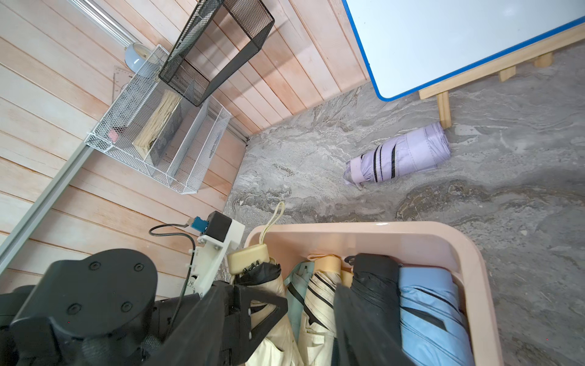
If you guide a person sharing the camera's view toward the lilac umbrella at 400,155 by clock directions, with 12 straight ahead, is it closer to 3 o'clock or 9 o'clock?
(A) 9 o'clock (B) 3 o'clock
B
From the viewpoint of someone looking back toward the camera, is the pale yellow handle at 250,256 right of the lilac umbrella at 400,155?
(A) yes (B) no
A
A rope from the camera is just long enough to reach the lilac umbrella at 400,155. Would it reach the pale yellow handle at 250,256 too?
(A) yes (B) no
A
